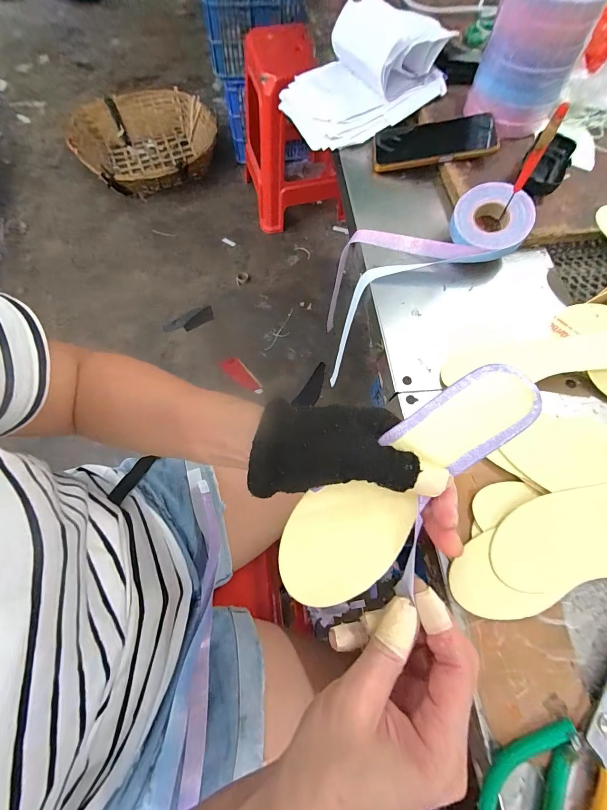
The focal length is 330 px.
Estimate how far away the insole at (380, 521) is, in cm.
20.2
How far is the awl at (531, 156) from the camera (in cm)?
35.3
